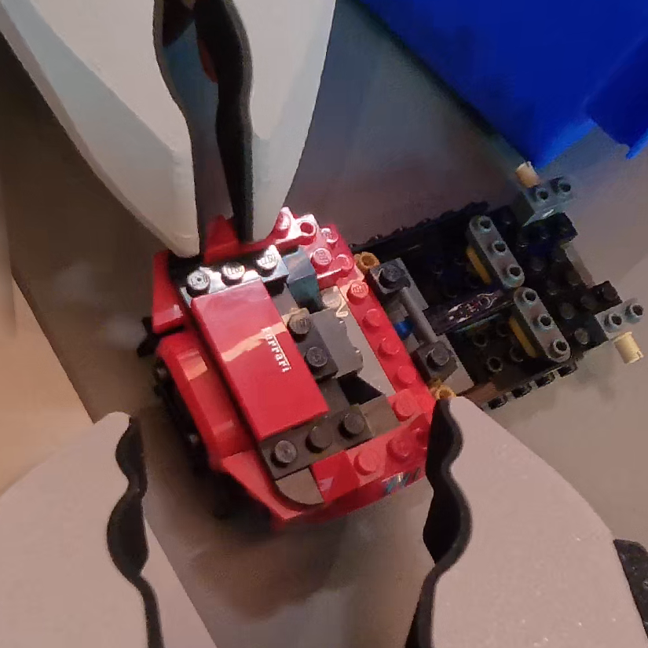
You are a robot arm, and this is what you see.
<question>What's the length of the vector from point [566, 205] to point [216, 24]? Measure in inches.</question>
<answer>Close to 4.5 in.</answer>
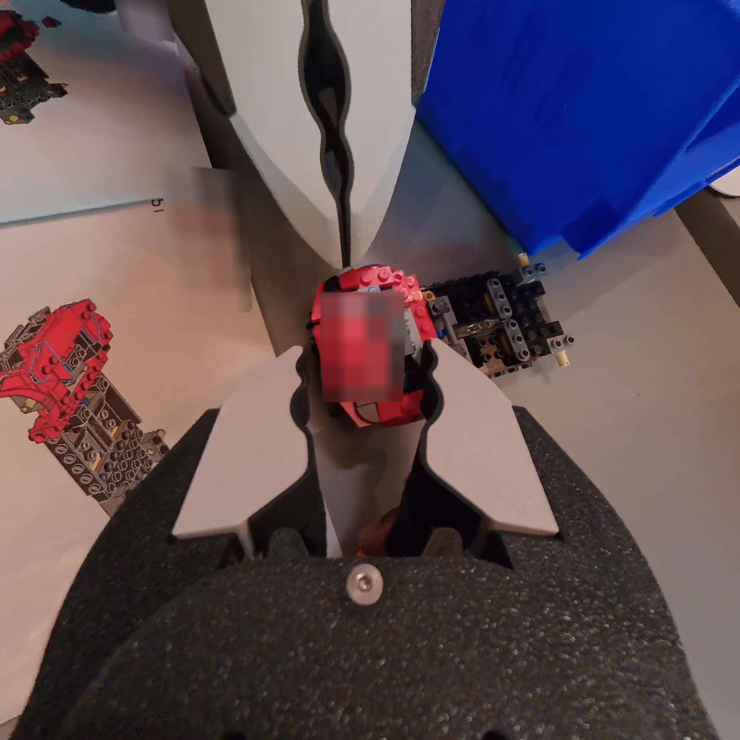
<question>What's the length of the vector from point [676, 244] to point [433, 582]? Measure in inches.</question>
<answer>Close to 11.1 in.</answer>
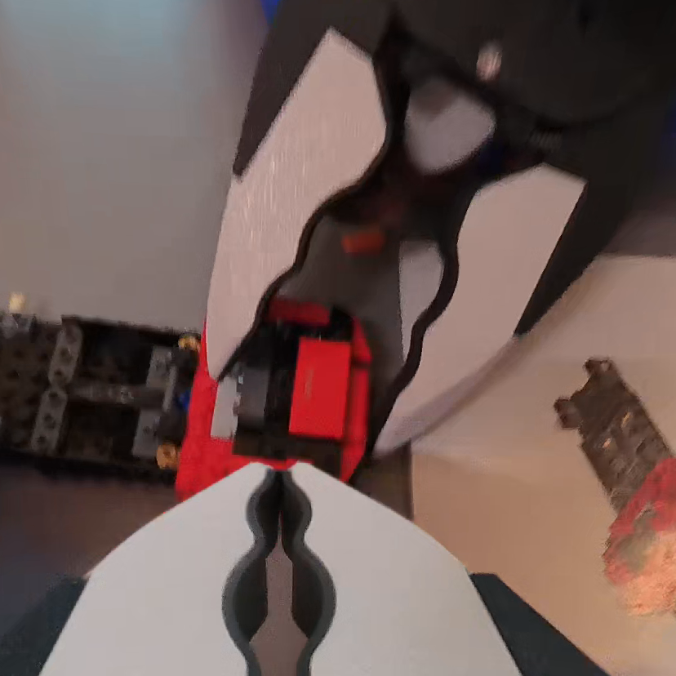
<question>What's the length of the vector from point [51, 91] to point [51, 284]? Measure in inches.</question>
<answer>Close to 3.8 in.</answer>
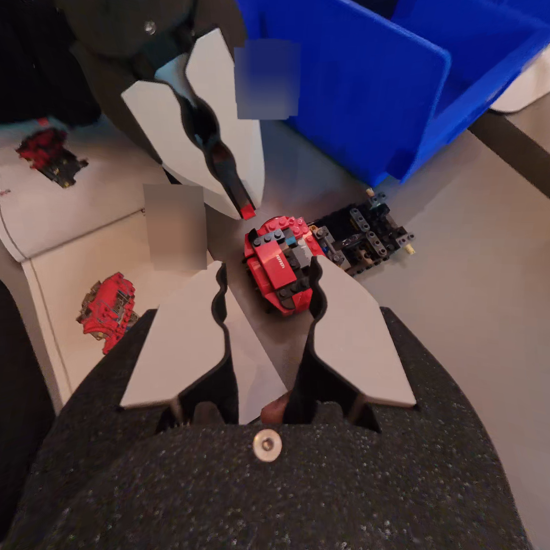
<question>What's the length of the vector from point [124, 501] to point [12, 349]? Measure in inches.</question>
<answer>Close to 7.2 in.</answer>
